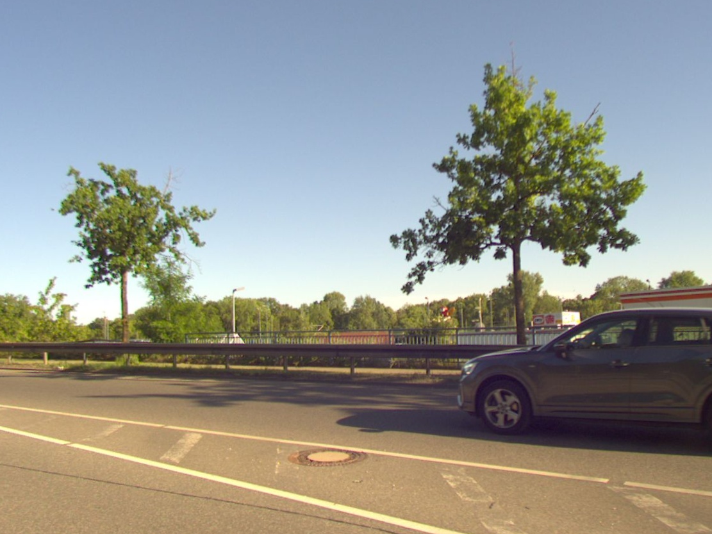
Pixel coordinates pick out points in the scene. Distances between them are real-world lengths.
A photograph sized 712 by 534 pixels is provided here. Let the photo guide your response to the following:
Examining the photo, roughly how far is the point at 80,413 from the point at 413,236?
7661 mm

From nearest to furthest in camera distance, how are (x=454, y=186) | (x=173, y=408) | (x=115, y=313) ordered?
(x=173, y=408) → (x=454, y=186) → (x=115, y=313)

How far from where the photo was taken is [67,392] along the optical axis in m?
13.5

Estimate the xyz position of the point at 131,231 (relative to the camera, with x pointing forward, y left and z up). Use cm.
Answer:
(1989, 685, 102)

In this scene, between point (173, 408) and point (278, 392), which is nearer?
point (173, 408)

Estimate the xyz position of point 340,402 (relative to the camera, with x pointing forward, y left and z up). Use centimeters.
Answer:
(1082, 26, -226)

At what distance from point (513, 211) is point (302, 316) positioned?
10378 millimetres

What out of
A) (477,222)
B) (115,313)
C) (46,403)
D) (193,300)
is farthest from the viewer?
(193,300)

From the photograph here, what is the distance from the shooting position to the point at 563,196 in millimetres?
13225

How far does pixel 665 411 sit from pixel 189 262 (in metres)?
18.6

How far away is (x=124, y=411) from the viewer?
34.3ft

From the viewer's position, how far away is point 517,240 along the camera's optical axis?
1331 cm

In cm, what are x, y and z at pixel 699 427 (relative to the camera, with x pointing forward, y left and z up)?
(646, -357, -162)

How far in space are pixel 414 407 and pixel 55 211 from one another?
12674mm

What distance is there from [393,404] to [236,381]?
221 inches

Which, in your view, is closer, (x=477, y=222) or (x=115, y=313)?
(x=477, y=222)

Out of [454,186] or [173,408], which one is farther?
[454,186]

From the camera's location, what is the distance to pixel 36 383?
15415 mm

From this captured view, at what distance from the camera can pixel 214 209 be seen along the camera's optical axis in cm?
2183

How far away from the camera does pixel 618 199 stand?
43.4 feet

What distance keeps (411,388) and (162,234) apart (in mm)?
12014

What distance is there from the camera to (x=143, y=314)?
24.6 meters

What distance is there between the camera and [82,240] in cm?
2094
